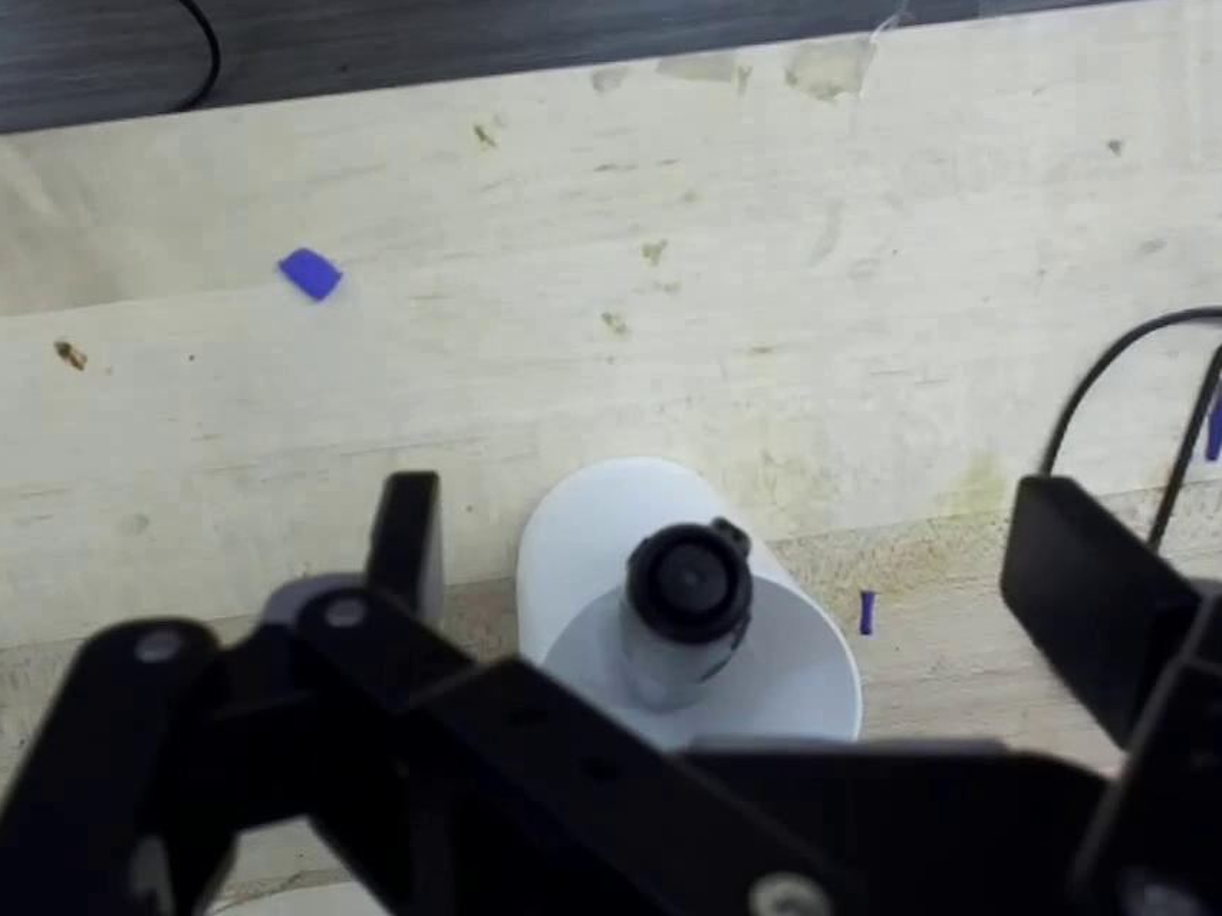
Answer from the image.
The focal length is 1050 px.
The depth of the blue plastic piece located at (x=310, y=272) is 273 mm.
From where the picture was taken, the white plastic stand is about 230 mm away.
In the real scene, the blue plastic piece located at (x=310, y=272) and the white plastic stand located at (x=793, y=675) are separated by 154 mm, point to point.
